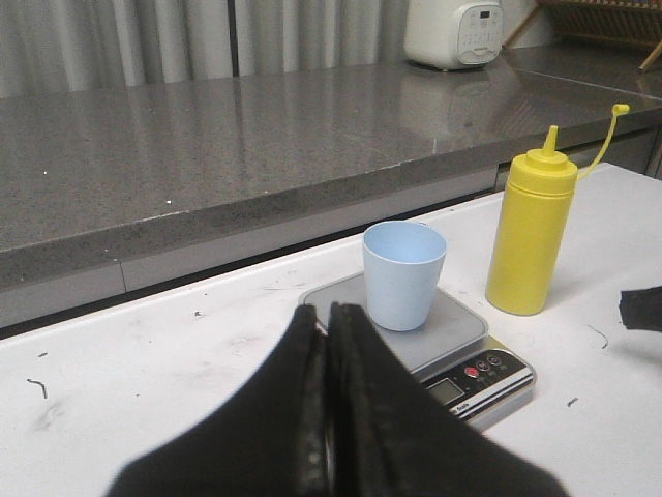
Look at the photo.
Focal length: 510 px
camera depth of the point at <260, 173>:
0.66 meters
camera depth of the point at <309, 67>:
1.30 meters
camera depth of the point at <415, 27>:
1.28 meters
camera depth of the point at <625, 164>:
1.04 meters
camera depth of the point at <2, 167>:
0.66 meters
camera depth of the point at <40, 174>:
0.64 meters
